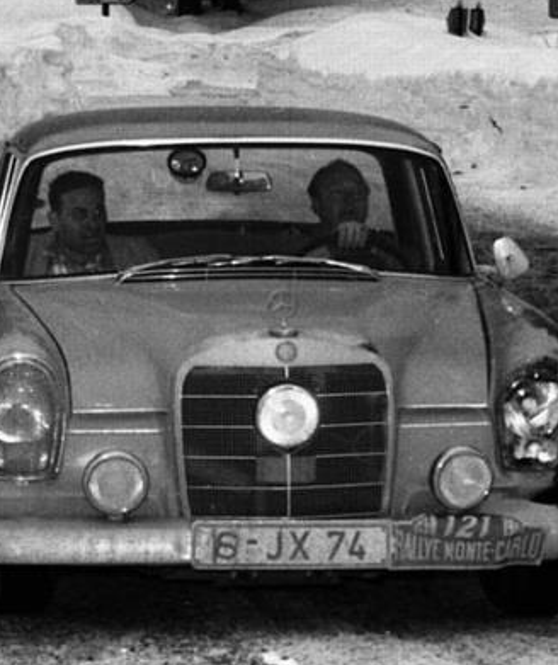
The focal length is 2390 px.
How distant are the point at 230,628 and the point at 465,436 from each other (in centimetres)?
90

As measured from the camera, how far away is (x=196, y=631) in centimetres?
697

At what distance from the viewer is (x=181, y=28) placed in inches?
1791

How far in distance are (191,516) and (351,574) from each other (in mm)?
478

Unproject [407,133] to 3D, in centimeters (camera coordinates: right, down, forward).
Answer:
(46, -71, 850)

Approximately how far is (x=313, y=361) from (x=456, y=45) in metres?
21.2

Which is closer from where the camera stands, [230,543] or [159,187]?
[230,543]

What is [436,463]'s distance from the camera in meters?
6.81

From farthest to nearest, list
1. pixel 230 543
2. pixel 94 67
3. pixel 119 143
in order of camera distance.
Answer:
pixel 94 67
pixel 119 143
pixel 230 543

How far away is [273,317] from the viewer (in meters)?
6.97

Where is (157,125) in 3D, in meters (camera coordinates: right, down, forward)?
(-0.42, -0.71, 8.18)

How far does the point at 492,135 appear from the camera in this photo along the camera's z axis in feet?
79.3

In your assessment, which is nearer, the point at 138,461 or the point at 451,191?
the point at 138,461

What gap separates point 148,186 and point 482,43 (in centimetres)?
1876

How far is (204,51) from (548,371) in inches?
1068

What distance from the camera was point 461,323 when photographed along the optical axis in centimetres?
725

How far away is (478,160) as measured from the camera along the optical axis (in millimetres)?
23718

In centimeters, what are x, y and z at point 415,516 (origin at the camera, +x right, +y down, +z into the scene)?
(39, 52, 676)

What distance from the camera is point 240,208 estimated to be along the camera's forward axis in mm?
8322

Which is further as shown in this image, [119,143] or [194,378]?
[119,143]

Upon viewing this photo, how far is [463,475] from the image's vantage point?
681 cm

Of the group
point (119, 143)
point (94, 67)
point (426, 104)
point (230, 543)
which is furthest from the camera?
point (94, 67)

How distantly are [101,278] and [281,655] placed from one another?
156 cm
